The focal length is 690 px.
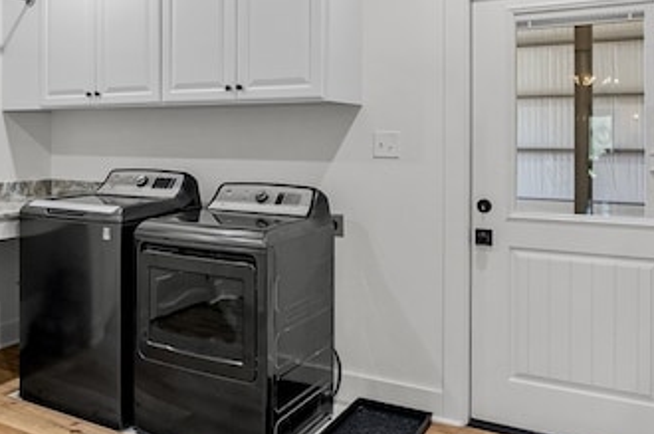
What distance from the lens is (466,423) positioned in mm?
3351

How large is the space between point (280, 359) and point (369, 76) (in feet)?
4.59

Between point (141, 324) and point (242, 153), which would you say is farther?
point (242, 153)

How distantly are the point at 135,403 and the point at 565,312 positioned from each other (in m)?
1.90

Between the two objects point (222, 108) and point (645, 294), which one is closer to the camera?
point (645, 294)

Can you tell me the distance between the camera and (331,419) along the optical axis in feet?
11.1

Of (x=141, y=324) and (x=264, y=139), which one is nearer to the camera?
(x=141, y=324)

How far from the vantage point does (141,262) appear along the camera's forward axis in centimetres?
300

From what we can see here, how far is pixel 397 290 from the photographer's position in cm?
339

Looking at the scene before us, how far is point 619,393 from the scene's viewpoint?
10.4 feet

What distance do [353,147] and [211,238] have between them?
3.10ft

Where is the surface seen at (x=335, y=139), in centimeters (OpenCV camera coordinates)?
(3, -39, 344)

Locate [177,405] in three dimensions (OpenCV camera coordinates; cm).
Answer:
(-64, 80, 294)

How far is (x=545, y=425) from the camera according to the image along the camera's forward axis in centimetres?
328

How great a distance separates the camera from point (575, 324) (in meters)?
3.20

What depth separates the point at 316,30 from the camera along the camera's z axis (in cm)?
301

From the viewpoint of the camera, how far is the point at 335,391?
3.55m

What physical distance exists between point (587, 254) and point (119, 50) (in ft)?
7.92

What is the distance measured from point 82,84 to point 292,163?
49.0 inches

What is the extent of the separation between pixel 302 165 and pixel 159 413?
4.49 feet

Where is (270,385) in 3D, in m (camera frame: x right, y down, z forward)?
(-0.23, 0.66, 2.79)
